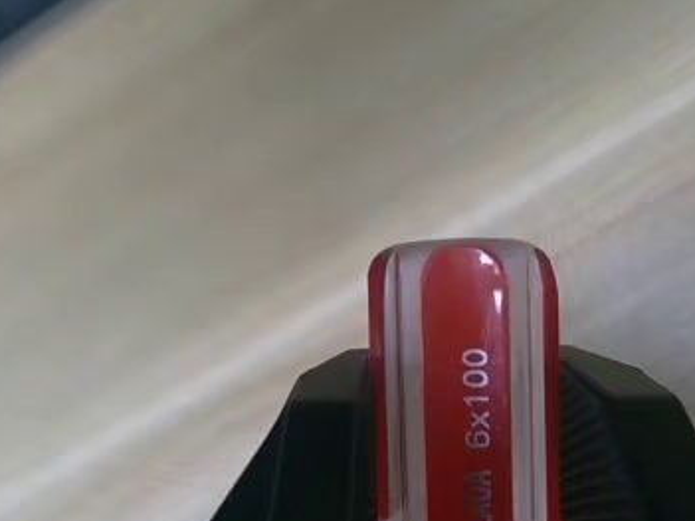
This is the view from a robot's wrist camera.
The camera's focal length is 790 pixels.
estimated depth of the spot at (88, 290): 20.3 cm
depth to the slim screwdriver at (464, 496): 8.6 cm
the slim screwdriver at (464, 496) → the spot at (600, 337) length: 7.4 cm
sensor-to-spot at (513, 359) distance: 8.8 cm
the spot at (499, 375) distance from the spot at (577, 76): 9.7 cm
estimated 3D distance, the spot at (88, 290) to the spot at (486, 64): 11.3 cm
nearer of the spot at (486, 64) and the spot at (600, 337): the spot at (600, 337)
